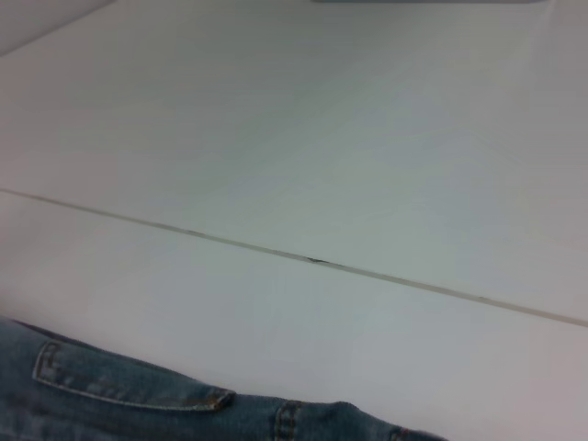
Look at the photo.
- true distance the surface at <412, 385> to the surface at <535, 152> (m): 0.266
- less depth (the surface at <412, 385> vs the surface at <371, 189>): surface at <412, 385>
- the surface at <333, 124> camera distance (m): 0.573
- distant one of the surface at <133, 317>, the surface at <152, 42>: surface at <152, 42>
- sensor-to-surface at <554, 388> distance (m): 0.297
